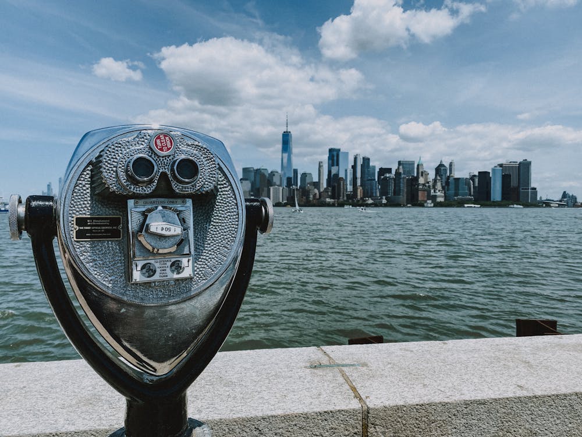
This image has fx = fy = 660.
Prompt: Ignore everything else; how wide is the textured metal housing? (in centimeters)
Response: 39 cm.

Prompt: What's the span of the metal nameplate along its longest direction? (in centimeters)
Response: 10 cm.

Prompt: Let me check the distance from the metal nameplate at (96, 228) to the textured metal housing at (105, 262). (in centimeters)
Response: 7 cm.

